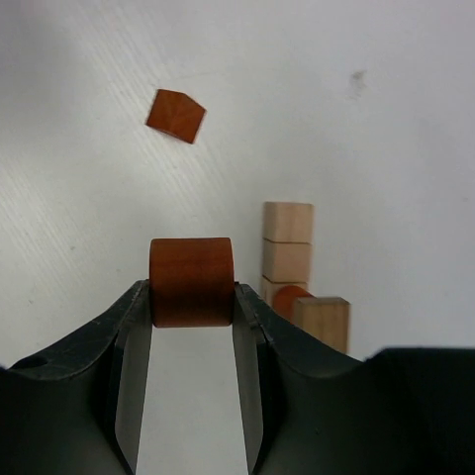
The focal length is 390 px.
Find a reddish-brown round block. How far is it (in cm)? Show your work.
Position in the image: (192, 280)
Endpoints: (191, 238), (191, 327)
Span in the image = 327 − 238 = 89 px
True span ≈ 3.3 cm
Depth = focal length × true span / span in the image = 390 × 3.3 / 89 = 14.5 cm
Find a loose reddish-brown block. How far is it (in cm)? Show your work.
Position in the image: (176, 116)
Endpoints: (151, 105), (201, 124)
Span in the image = √((201 − 151)² + (124 − 105)²) = 53 px
True span ≈ 4.0 cm
Depth = focal length × true span / span in the image = 390 × 4.0 / 53 = 29.4 cm
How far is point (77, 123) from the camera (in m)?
0.29
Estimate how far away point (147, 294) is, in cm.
13.1
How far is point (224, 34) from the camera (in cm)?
29.6
